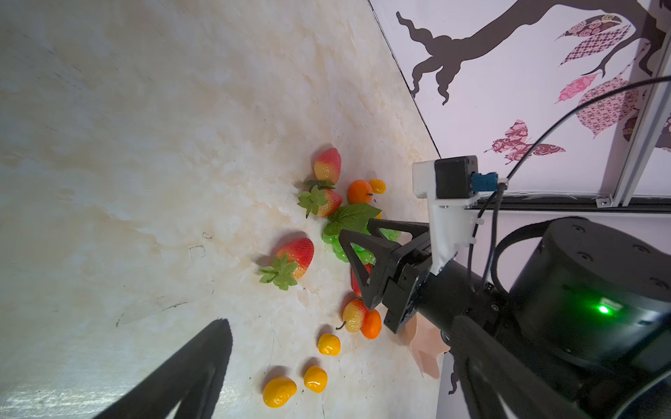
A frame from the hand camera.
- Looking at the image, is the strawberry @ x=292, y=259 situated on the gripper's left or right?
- Should be left.
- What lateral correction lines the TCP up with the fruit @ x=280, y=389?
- Looks like 0.062 meters to the left.
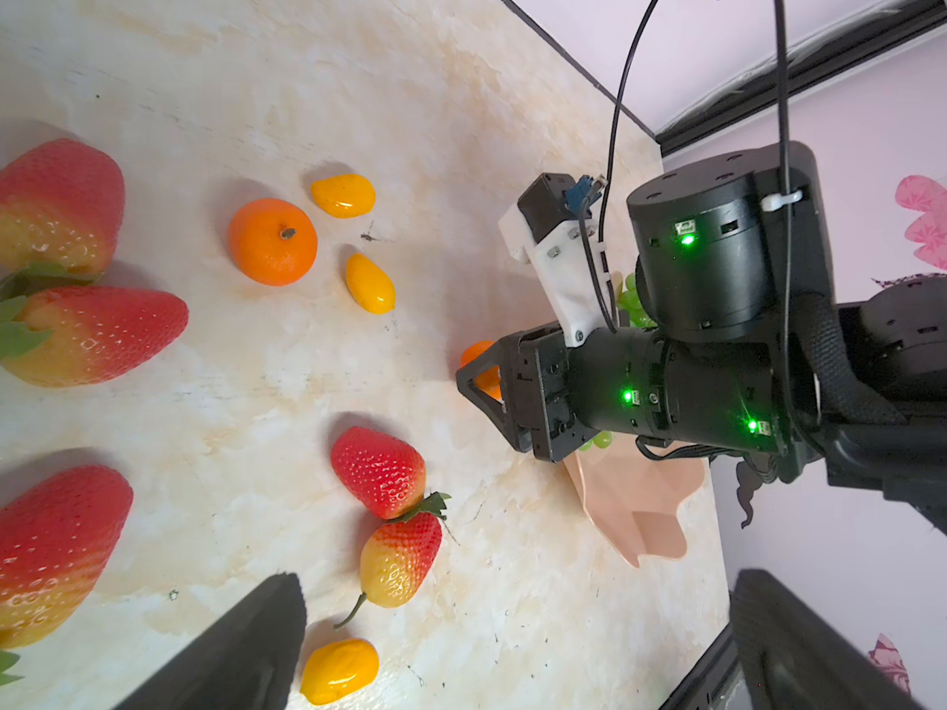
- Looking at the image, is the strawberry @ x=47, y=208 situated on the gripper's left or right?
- Should be left.
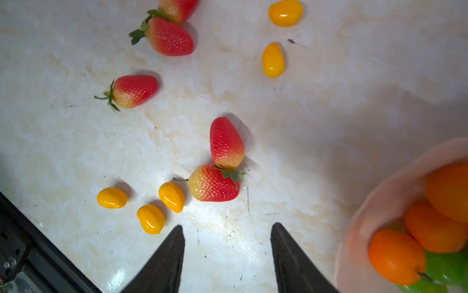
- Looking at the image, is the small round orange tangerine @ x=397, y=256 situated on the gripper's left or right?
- Should be right.
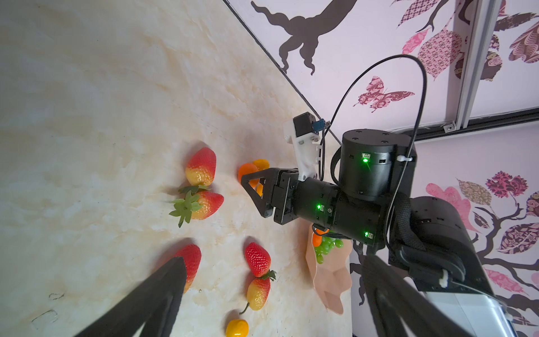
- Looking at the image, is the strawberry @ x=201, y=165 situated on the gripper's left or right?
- Should be left.
